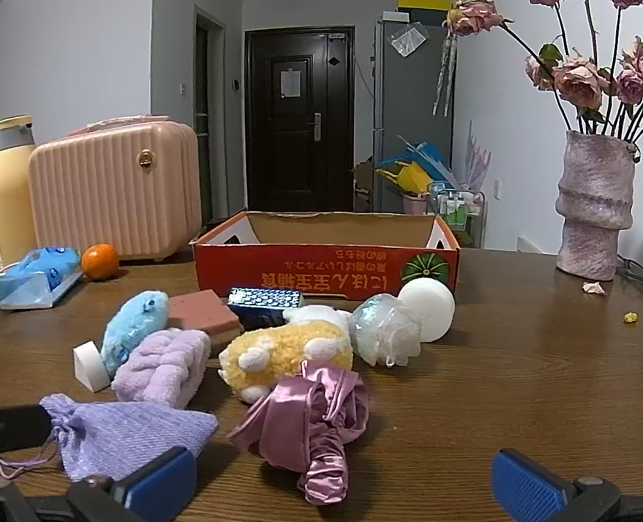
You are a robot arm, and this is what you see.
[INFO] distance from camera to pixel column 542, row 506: 8.7 cm
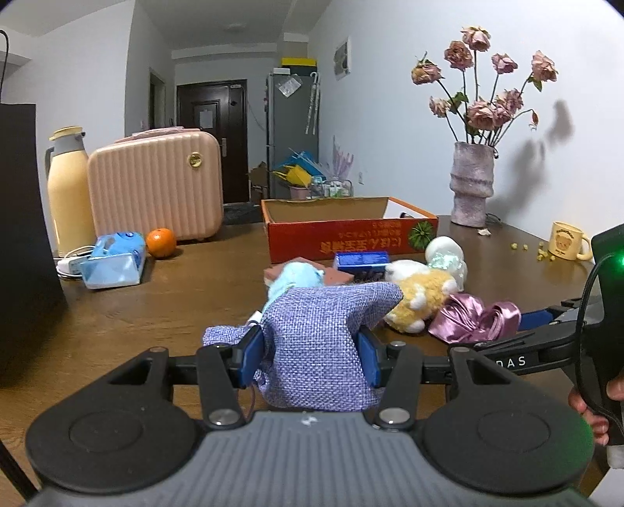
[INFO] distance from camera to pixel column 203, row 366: 8.4 cm
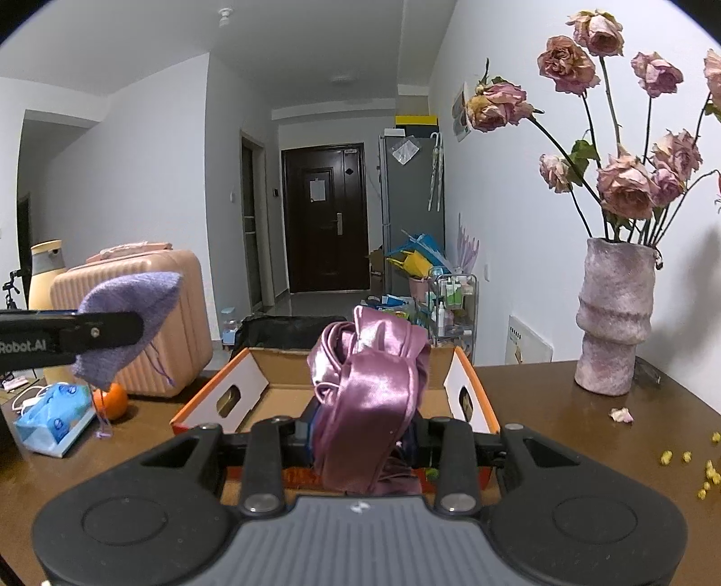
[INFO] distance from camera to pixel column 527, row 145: 105.7 cm
